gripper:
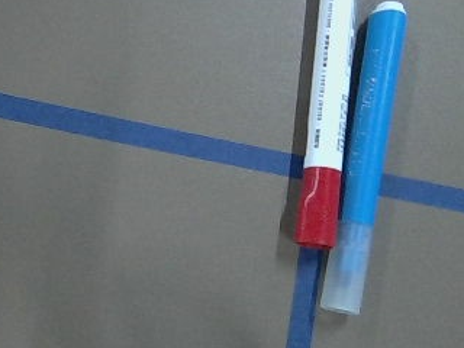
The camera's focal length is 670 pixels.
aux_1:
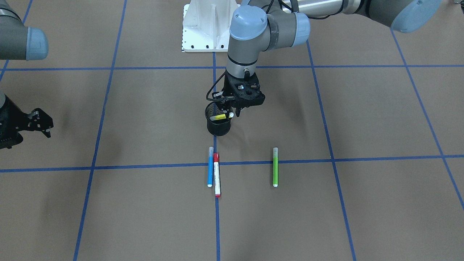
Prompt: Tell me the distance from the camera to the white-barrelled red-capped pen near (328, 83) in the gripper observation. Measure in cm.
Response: Approx. 28.4 centimeters

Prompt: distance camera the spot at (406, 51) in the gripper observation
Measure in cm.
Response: Approx. 31.1 centimeters

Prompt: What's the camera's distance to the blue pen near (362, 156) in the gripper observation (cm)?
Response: Approx. 28.2 centimeters

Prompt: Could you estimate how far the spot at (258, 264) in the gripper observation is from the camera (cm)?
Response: Approx. 27.4 centimeters

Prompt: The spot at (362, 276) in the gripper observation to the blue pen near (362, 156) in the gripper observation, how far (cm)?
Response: Approx. 4.8 centimeters

